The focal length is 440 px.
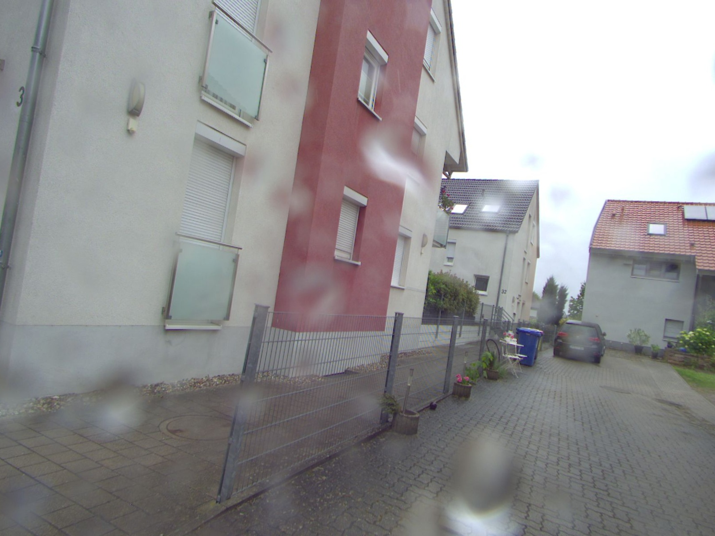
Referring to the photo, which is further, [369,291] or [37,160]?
[369,291]

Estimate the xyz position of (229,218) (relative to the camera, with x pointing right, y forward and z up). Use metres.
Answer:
(-1.87, 6.57, 0.70)

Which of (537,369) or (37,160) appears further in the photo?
(537,369)

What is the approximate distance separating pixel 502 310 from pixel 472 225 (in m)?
5.16

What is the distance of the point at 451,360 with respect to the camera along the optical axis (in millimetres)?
7217

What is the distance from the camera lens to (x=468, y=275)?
25.6m

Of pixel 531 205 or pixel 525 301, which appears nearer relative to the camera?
pixel 531 205

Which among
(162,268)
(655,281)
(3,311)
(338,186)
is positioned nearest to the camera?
(3,311)

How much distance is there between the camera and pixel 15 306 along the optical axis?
4.30 m

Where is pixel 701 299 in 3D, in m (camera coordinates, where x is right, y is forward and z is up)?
(18.50, 22.82, -1.61)

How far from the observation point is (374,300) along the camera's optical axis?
9377 millimetres

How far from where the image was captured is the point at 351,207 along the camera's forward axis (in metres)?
8.46

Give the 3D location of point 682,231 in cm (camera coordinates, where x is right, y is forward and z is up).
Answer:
(1966, 2583, 215)

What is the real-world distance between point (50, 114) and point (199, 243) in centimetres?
223

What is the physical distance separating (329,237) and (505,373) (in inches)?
201

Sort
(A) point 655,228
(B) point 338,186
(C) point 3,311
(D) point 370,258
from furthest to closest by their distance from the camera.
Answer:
(A) point 655,228 > (D) point 370,258 > (B) point 338,186 > (C) point 3,311

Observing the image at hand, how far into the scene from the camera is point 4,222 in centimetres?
431

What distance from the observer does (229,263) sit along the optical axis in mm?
6462

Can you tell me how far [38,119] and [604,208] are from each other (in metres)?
32.9

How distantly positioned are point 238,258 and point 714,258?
26.8 metres

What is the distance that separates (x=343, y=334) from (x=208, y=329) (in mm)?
2931

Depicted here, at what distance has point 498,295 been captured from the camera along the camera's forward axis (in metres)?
24.6

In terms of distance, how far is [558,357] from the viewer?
17229 millimetres
